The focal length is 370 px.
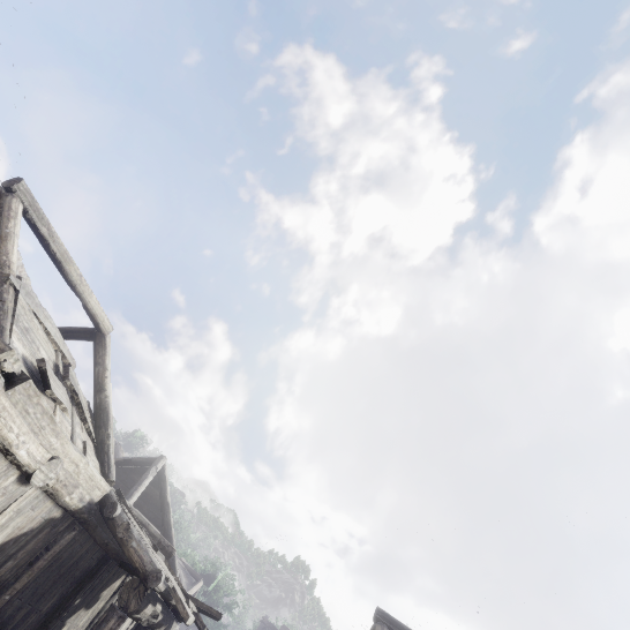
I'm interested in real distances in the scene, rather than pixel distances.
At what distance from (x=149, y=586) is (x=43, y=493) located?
9.41 ft

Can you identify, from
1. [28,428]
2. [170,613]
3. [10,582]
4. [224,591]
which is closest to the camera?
[28,428]

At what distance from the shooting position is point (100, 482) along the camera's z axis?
28.9 ft

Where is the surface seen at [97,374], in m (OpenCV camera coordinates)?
(-6.32, 1.74, 11.14)

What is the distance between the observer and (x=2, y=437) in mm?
6164

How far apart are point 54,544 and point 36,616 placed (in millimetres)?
2147

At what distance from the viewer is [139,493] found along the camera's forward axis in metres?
15.8

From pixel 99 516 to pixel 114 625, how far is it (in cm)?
241

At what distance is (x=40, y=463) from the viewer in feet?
22.9

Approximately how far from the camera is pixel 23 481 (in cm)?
700

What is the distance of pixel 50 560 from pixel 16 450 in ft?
12.4

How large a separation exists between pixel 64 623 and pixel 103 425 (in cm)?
512

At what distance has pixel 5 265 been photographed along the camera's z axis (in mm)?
7334

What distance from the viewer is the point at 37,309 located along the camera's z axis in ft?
25.4

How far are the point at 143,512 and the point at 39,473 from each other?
12018mm

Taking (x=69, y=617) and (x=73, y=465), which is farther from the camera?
(x=69, y=617)

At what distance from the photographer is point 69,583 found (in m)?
9.33

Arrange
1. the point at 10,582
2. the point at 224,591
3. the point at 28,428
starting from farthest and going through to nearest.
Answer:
the point at 224,591 > the point at 10,582 > the point at 28,428

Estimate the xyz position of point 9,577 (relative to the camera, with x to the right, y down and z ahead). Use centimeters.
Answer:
(-604, 522, 768)

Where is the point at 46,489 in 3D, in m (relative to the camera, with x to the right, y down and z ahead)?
(-5.19, 3.40, 7.47)

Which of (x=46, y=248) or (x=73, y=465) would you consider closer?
(x=73, y=465)

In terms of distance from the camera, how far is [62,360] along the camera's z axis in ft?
28.5

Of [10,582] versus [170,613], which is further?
[170,613]
